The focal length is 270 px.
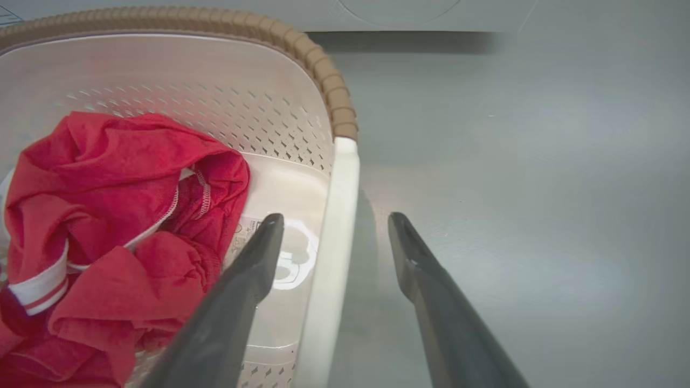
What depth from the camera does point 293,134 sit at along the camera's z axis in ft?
0.662

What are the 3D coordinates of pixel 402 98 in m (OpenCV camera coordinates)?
(0.056, -0.113, 0.259)

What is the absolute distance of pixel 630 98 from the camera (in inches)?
8.63

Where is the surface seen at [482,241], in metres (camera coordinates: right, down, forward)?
(0.114, 0.023, 0.218)

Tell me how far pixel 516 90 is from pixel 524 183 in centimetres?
9.0

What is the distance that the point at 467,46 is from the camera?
25.7 centimetres

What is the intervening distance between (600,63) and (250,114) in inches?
12.34

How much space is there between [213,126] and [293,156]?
0.068m

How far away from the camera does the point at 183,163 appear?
0.645 feet

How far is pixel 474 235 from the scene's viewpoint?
22.1cm

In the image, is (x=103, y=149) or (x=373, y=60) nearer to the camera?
(x=103, y=149)

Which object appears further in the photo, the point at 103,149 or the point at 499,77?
the point at 499,77

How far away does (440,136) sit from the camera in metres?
0.245

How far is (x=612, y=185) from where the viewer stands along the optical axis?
8.20 inches

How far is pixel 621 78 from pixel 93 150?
431 mm

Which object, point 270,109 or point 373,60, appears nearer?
point 270,109

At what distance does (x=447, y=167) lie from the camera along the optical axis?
23.7 centimetres

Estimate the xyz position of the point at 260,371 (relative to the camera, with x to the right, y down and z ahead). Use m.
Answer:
(-0.067, 0.124, 0.205)

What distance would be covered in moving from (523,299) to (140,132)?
0.316 metres

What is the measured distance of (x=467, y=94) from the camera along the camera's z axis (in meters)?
0.248

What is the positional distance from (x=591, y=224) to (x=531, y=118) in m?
0.102
